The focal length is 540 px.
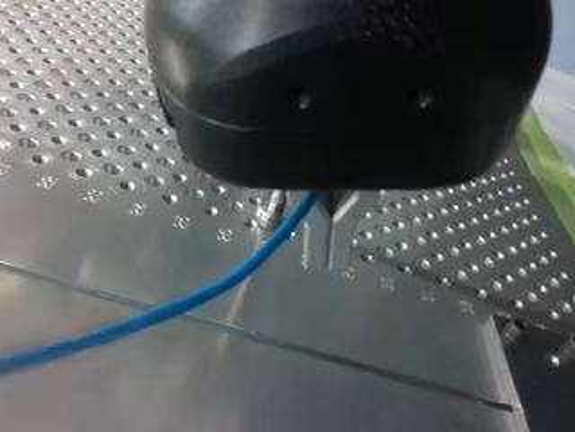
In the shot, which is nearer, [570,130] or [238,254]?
[238,254]

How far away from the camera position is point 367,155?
87 millimetres

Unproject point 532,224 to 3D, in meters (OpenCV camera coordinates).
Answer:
(0.158, 0.005, 0.354)

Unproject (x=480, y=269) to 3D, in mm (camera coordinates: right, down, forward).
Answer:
(103, 28, 290)

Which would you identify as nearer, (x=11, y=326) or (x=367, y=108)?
(x=367, y=108)

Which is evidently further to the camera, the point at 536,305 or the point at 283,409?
the point at 536,305

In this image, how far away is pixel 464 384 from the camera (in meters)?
0.22

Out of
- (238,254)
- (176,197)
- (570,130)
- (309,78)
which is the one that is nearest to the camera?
(309,78)

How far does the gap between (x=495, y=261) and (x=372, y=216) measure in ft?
0.24

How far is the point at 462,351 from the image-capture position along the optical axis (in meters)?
0.23

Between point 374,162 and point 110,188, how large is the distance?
0.19m

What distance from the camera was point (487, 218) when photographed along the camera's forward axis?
0.34m

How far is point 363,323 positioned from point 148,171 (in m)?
0.13

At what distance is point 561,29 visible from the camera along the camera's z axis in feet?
2.85

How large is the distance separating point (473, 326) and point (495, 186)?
0.534 feet

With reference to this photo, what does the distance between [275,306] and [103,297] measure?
0.218ft

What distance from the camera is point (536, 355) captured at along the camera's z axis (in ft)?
0.78

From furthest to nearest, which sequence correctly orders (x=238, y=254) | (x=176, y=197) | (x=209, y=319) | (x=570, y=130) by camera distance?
(x=570, y=130)
(x=176, y=197)
(x=238, y=254)
(x=209, y=319)

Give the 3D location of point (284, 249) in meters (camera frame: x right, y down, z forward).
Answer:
(-0.001, 0.015, 0.253)

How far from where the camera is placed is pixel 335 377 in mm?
200

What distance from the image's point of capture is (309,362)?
0.20 metres

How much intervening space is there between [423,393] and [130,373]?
109mm

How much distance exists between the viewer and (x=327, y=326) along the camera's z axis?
8.68 inches
